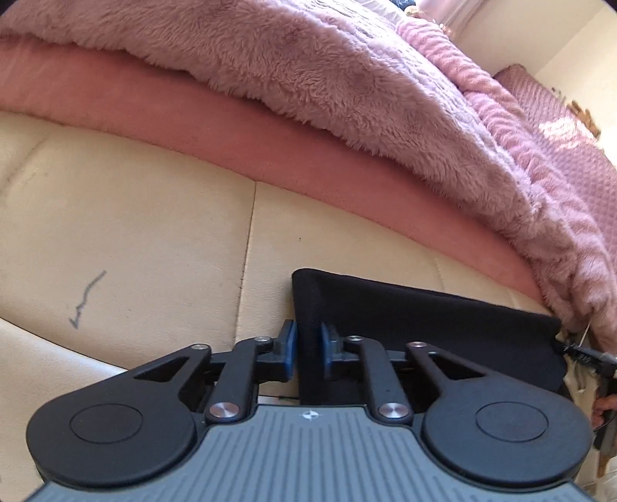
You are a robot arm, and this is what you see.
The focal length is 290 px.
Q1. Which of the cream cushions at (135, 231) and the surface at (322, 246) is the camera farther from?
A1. surface at (322, 246)

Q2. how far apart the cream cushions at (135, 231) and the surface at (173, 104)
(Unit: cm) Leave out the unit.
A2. 13.1

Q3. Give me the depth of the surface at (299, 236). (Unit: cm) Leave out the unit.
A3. 21.5

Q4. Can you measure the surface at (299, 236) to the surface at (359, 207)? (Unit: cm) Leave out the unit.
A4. 8.5

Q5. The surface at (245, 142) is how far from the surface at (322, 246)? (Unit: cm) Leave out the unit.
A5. 11.1

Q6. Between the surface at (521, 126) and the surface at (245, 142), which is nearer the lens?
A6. surface at (245, 142)

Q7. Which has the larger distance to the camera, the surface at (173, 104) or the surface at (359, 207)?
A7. surface at (359, 207)

